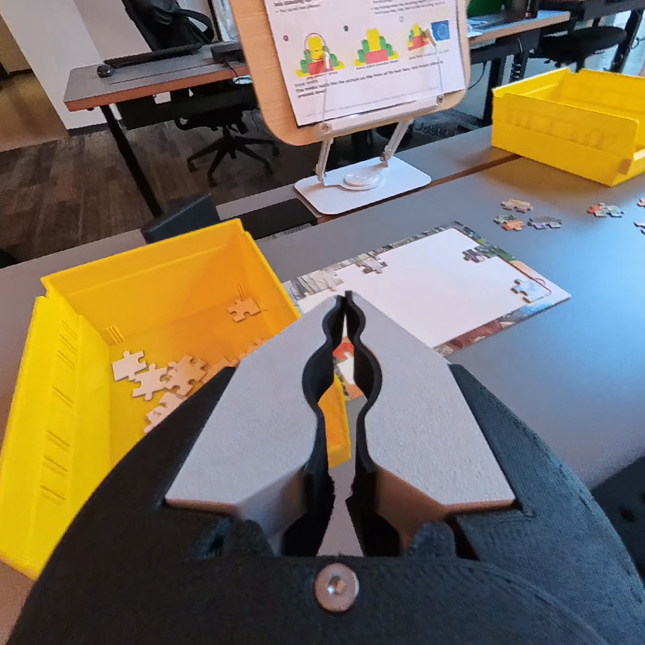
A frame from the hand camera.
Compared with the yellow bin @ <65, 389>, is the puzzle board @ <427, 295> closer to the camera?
no
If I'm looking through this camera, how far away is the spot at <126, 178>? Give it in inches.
114.6 in or so.
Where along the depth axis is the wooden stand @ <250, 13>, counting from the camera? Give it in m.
Roughly 0.478 m.
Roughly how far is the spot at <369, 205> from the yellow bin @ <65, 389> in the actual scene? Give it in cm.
Around 51.0 cm, point to point.
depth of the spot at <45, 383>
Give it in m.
I'd say 0.321 m.
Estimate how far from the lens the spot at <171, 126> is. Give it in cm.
Around 377.0 cm.
